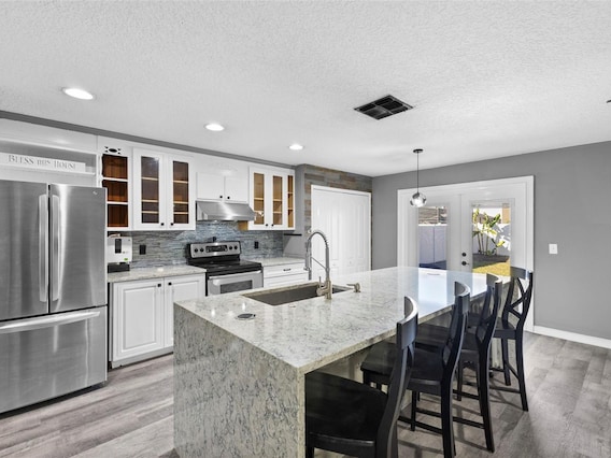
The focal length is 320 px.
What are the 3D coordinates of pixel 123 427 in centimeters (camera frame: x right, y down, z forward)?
(-127, 138, 222)

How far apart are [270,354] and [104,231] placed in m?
2.36

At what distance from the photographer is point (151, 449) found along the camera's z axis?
198 cm

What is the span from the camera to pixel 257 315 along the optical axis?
5.42 feet

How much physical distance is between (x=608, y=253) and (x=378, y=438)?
4177 mm

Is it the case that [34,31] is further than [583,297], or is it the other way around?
[583,297]

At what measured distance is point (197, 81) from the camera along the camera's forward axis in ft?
7.25

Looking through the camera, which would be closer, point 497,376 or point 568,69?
point 568,69

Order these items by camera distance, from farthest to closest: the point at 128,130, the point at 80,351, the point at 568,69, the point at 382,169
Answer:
the point at 382,169
the point at 128,130
the point at 80,351
the point at 568,69

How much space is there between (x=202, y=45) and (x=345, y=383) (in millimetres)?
1925

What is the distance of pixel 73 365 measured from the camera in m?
2.63

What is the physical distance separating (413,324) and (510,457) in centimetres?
155

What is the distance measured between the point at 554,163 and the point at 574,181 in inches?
12.4

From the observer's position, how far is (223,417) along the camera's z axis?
4.63 feet

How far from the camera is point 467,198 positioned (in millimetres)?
4825

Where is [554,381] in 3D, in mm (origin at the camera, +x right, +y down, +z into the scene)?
(2215, 1354, 2826)

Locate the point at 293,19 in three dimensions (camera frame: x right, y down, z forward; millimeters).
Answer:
(-61, -1026, 1560)

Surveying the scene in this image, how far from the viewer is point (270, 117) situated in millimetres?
2934

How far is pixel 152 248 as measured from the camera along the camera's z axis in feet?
12.7

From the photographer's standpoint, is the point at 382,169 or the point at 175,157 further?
the point at 382,169

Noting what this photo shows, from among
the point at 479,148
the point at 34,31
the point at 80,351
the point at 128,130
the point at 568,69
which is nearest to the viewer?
the point at 34,31

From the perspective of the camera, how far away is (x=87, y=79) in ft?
7.11

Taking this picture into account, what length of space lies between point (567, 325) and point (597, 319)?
306 mm
